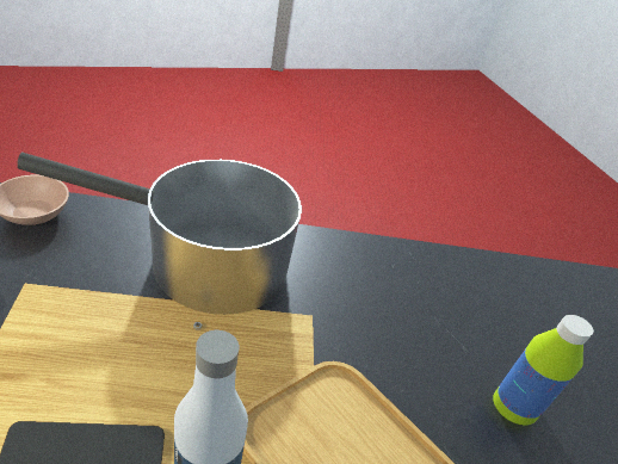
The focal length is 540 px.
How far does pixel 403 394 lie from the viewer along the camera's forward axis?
2.127ft

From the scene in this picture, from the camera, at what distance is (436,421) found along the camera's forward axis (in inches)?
24.62

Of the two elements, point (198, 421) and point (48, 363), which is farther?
point (48, 363)

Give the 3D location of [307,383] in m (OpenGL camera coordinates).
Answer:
(-0.002, -0.180, -0.627)

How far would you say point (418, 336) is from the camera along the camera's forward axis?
2.388ft

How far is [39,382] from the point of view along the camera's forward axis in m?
0.564

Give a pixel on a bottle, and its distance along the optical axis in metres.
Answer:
[210, 433], 0.389 metres

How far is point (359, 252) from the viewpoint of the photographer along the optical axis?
85.0cm

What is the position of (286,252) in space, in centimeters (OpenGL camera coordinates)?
(-2.9, -2.7, -69.3)

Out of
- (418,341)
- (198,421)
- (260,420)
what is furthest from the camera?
(418,341)

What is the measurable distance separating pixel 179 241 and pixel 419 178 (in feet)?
7.076

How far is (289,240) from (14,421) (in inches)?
14.78

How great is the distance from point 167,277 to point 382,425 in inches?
12.63

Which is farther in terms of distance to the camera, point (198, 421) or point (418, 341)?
point (418, 341)

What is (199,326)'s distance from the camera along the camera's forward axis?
66.4 cm

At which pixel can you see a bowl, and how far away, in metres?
[29, 199], 0.807 metres

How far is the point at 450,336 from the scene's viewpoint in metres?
0.739

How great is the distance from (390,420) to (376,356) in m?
0.098

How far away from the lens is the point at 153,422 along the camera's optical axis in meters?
0.552
